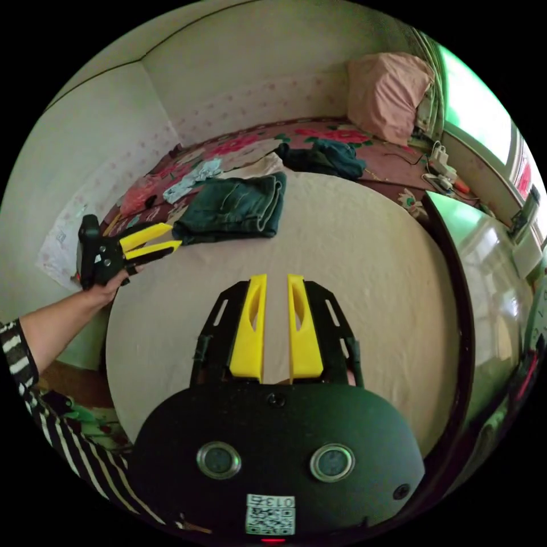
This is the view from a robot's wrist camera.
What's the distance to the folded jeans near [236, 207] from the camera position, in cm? approximately 39.3 centimeters
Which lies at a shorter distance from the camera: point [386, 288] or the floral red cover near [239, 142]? point [386, 288]
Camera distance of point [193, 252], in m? approximately 0.429 meters
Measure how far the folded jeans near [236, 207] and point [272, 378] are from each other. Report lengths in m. approximately 0.399 meters
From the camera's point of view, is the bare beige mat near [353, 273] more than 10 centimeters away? yes
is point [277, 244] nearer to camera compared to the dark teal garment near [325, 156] yes
